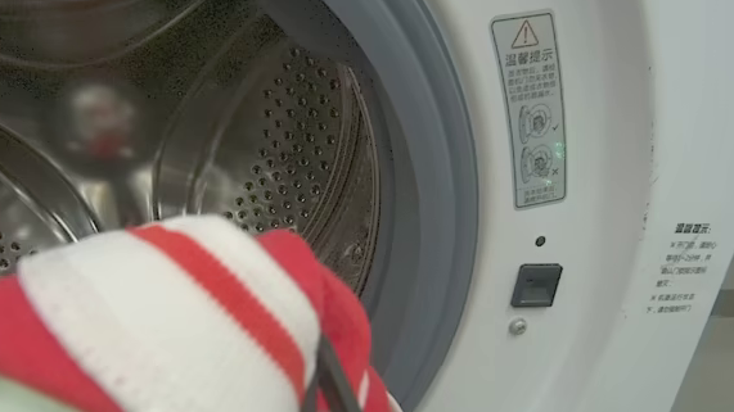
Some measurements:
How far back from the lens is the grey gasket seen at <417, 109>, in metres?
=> 0.255 m or so.
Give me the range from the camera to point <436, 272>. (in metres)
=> It's about 0.283 m away.
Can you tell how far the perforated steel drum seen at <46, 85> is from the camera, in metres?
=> That's 0.528 m.
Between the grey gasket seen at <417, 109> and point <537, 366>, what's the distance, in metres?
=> It's about 0.155 m.
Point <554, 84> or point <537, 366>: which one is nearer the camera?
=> Point <554, 84> is nearer.
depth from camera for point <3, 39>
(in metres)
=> It's about 0.502 m away.
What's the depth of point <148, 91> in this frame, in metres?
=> Its depth is about 0.551 m.
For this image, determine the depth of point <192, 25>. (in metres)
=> 0.540 m from the camera.
